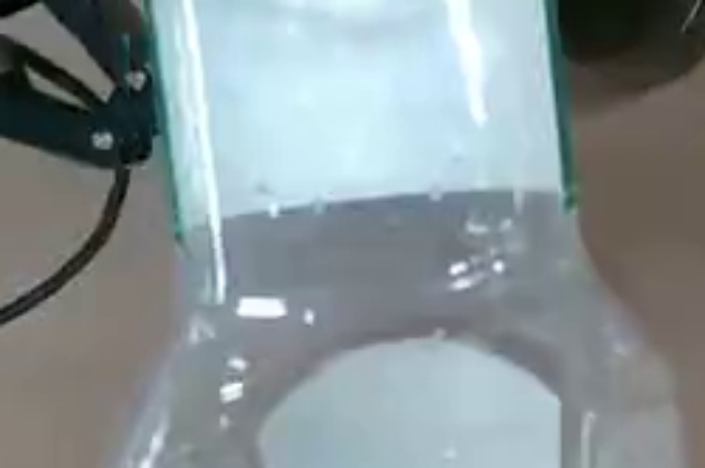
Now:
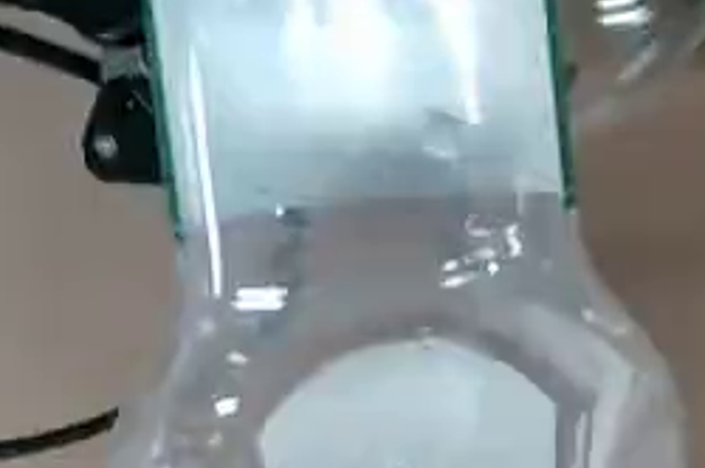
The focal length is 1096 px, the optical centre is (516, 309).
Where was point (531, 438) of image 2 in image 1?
moved
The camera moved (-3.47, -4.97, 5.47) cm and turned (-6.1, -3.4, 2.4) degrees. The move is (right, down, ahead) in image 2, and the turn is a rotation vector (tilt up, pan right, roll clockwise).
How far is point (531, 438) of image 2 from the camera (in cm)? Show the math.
Match in image 1: it moved, so can't triangulate
Estimated depth ≈ 10.0 cm
